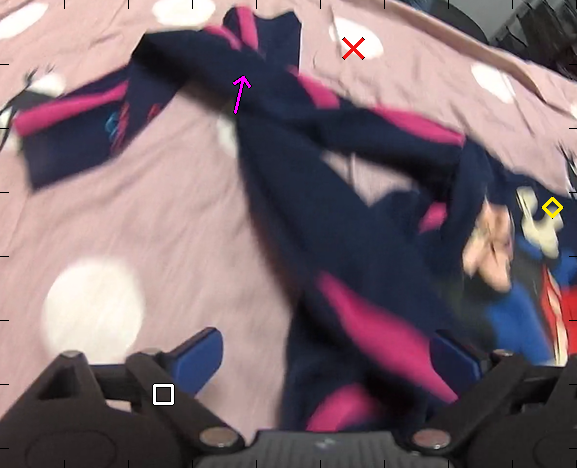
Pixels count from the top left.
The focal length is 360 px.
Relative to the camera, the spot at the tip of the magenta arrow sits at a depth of 11 in.
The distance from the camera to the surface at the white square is 3 in.
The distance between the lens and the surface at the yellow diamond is 12 in.
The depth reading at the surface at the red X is 14 in.
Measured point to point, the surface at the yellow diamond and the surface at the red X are 11 in apart.
